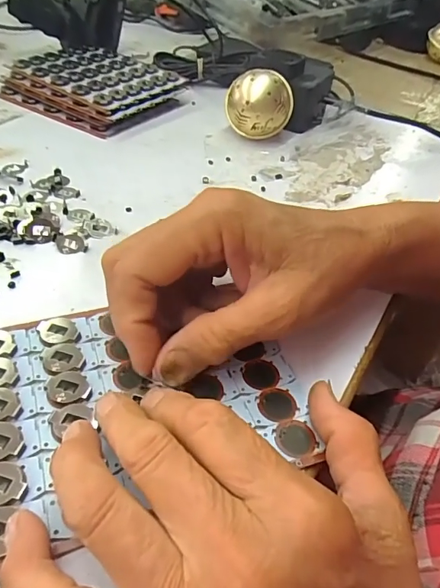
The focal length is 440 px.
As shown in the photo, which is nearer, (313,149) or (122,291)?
(122,291)

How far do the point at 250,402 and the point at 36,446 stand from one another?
9.5 cm

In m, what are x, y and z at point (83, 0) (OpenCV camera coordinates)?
(-0.144, -0.310, 0.470)

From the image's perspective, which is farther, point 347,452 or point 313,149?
point 313,149

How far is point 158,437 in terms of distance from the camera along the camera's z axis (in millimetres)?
149

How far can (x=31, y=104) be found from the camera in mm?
427

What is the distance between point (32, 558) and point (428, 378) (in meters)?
1.237

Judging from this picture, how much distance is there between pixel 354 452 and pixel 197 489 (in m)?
0.073

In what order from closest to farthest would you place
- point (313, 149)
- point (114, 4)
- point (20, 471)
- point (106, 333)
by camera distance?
point (20, 471) → point (106, 333) → point (313, 149) → point (114, 4)

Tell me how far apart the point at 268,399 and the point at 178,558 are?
96mm

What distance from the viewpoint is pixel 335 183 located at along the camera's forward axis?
373 mm

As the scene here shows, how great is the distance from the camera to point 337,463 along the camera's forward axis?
6.99 inches

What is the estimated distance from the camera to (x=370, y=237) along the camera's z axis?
212 mm

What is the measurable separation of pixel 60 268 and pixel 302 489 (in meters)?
0.198

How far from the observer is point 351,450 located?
0.178 metres

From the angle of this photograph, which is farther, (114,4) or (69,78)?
(114,4)

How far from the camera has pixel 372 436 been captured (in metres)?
0.181

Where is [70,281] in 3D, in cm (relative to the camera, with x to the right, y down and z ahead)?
(-8.9, -0.7, 26.1)

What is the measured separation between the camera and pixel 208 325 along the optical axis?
193 millimetres

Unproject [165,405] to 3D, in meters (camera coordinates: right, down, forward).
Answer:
(-0.022, 0.044, 0.176)

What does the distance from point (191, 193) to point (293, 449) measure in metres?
0.218

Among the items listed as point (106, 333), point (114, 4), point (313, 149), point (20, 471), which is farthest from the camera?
point (114, 4)

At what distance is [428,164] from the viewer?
1.379 ft
